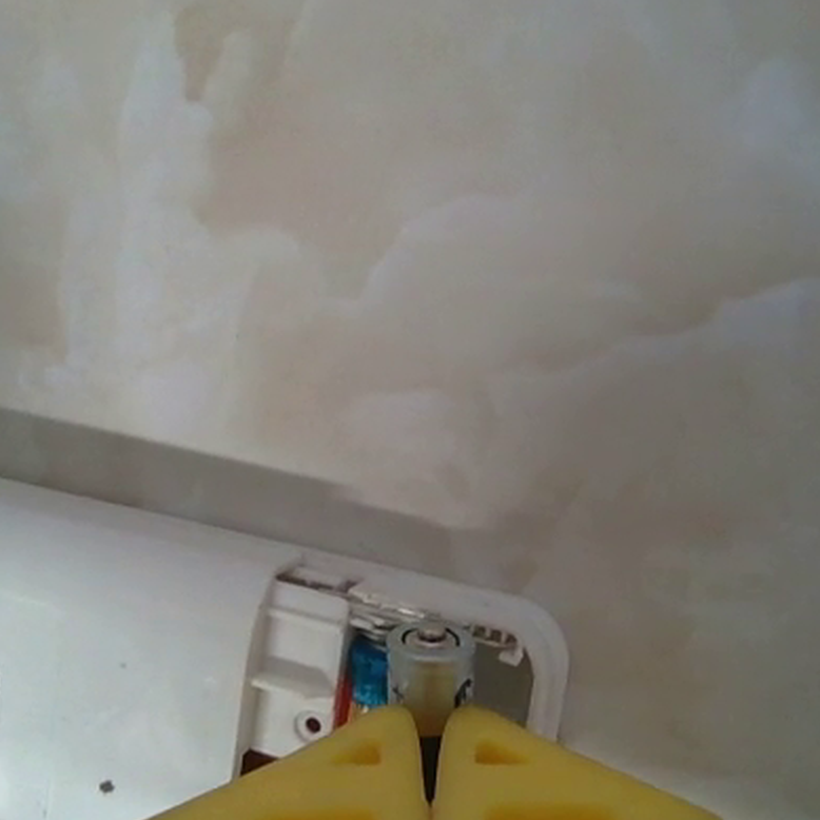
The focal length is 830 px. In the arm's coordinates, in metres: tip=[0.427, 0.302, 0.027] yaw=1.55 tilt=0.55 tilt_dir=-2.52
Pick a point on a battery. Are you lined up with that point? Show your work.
Battery: at (431, 654)
Spot straight below the gripper: (467, 709)
Error right in the picture ≈ 0.002 m
Error up in the picture ≈ 0.013 m
Picture right, in the arm's axes = (cos(yaw), sin(yaw)) = (cos(1.55), sin(1.55)) = (0.021, 1.000)
Picture up, in the arm's axes = (-sin(yaw), cos(yaw)) = (-1.000, 0.021)
Move = error right · picture right + error up · picture up = 0.002 · (0.021, 1.000) + 0.013 · (-1.000, 0.021) = (-0.013, 0.002) m
Target = tip + move = (0.427, 0.302) + (-0.013, 0.002) = (0.414, 0.304) m
Length of the move = √((-0.013)² + 0.002²) = 0.013 m
Lined up (within 0.02 m)? 0.013 < 0.02, so yes
